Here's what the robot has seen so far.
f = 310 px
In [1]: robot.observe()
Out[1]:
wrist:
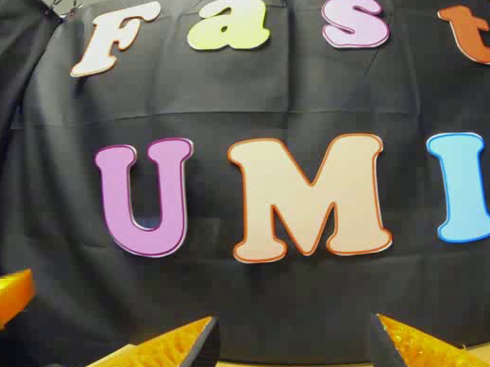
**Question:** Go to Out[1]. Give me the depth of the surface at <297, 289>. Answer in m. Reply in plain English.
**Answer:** 0.658 meters from the camera.

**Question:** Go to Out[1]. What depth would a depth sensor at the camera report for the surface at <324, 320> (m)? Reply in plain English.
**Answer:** I'd say 0.632 meters.

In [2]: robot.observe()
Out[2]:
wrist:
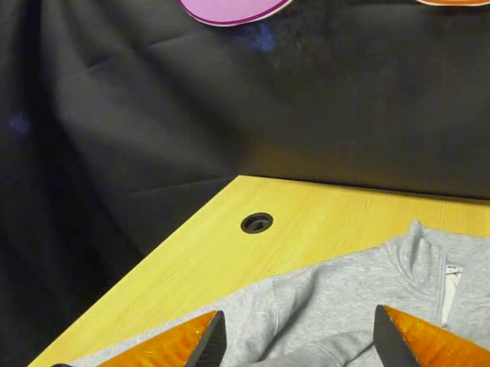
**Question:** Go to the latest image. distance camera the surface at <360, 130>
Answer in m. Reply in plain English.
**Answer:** It's 0.439 meters away.

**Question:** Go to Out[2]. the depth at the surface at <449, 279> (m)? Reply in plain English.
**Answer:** It's 0.279 meters away.

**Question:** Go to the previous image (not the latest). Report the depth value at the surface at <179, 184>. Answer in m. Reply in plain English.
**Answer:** Looks like 0.709 meters.

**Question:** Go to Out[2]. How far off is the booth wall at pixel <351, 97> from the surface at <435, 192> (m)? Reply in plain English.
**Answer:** About 0.227 meters apart.

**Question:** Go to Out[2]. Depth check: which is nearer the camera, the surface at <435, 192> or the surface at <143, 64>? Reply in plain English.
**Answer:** The nearer one is the surface at <435, 192>.

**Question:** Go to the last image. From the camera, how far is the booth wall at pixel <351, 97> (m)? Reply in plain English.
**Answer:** The booth wall at pixel <351, 97> sits about 0.411 meters away.

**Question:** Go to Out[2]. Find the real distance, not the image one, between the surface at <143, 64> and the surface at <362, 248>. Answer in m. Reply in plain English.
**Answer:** Looks like 0.554 meters.

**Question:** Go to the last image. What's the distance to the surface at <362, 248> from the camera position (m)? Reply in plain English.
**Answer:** 0.390 meters, roughly.

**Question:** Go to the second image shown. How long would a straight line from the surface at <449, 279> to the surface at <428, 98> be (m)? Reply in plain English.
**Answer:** Estimated: 0.275 meters.

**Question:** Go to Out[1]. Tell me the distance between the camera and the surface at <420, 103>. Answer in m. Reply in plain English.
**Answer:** Around 0.669 meters.

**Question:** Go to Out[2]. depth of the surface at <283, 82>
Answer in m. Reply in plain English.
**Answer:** 0.455 meters or so.

